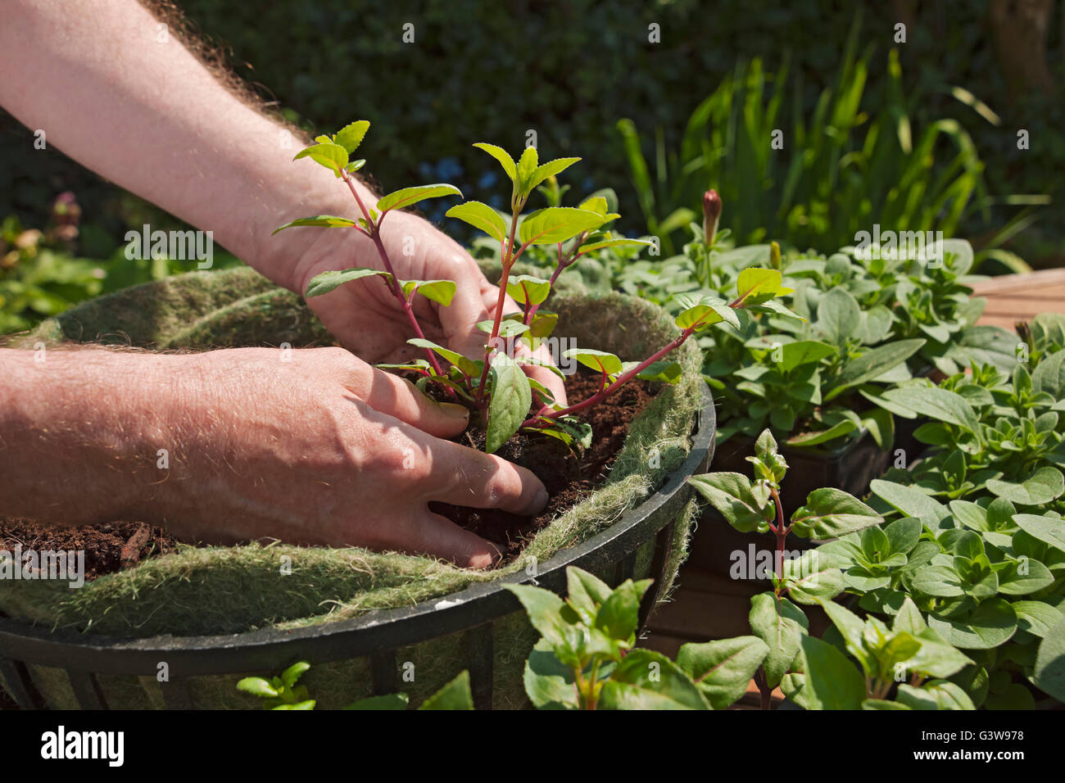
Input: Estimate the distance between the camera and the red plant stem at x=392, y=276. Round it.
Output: The red plant stem at x=392, y=276 sits 61 cm from the camera.
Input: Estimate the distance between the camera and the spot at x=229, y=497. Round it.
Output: The spot at x=229, y=497 sits 54 cm from the camera.
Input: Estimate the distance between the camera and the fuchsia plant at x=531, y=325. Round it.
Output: The fuchsia plant at x=531, y=325 sits 61 cm from the camera.
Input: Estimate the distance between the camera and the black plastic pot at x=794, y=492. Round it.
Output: The black plastic pot at x=794, y=492 sits 73 cm from the camera.
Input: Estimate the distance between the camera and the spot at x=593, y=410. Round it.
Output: The spot at x=593, y=410 sits 69 cm from the camera.
